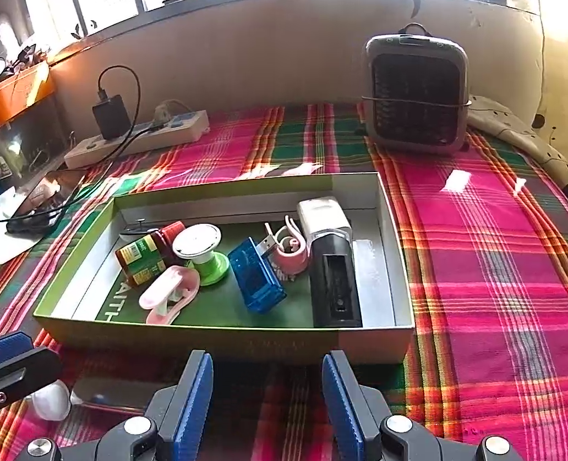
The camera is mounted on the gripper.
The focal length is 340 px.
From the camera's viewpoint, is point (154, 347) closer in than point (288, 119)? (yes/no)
Yes
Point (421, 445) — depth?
63 millimetres
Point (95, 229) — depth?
266 millimetres
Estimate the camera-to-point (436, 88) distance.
306 millimetres
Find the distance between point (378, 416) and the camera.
77 millimetres
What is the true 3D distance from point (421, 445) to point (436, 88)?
339 millimetres
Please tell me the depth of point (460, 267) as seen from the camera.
222 millimetres
